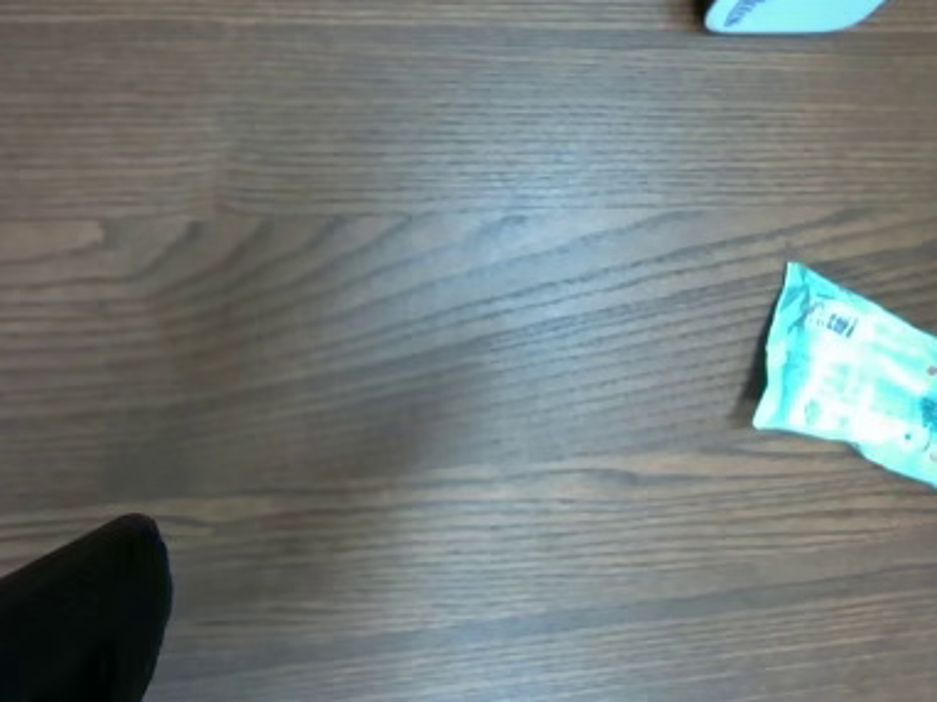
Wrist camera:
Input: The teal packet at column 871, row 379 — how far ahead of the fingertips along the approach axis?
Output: Roughly 27.7 centimetres.
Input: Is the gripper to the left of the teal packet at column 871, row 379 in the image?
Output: yes
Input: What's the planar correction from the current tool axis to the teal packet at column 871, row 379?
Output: Right by 15.4 centimetres, down by 15.5 centimetres.
